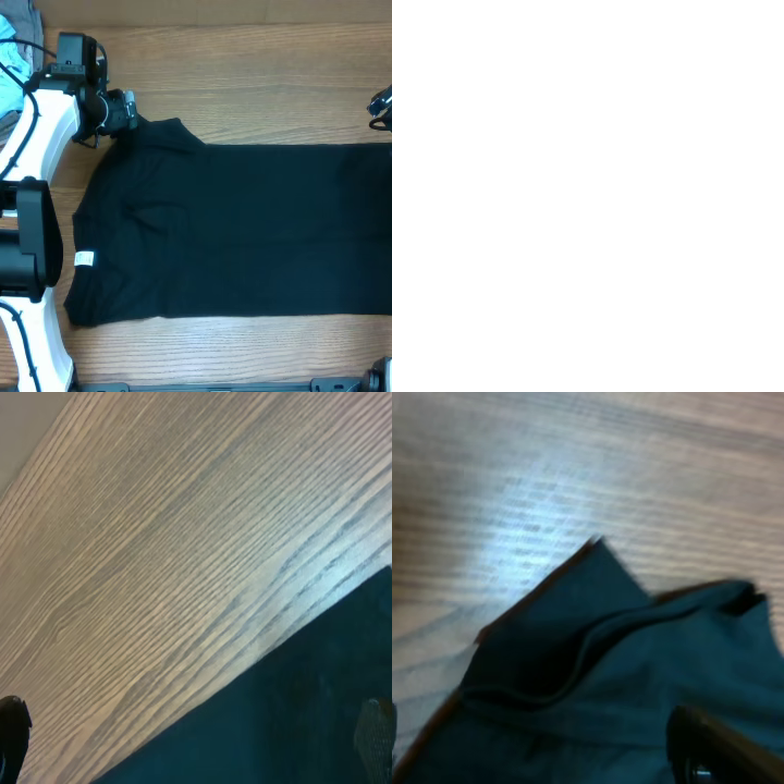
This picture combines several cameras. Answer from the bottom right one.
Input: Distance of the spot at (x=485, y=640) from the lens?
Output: 14.2 centimetres
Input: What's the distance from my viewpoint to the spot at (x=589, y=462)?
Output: 15.0 centimetres
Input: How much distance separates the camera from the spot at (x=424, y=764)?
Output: 13.7 centimetres
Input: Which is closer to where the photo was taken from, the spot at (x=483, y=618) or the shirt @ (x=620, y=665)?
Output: The spot at (x=483, y=618)
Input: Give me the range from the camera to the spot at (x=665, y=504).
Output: 16.5 centimetres
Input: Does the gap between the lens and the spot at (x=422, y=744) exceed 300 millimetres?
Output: No
